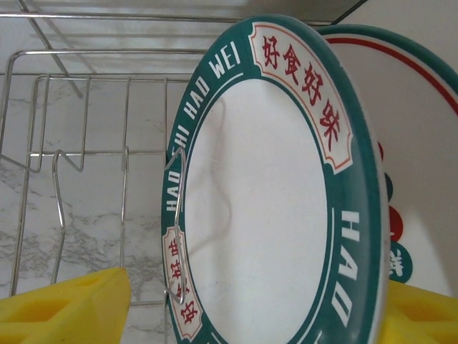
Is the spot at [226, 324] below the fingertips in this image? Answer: yes
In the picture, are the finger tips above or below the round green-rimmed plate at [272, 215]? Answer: below
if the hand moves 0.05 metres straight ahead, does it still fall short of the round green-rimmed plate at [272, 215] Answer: no
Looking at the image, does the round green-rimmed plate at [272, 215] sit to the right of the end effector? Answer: yes
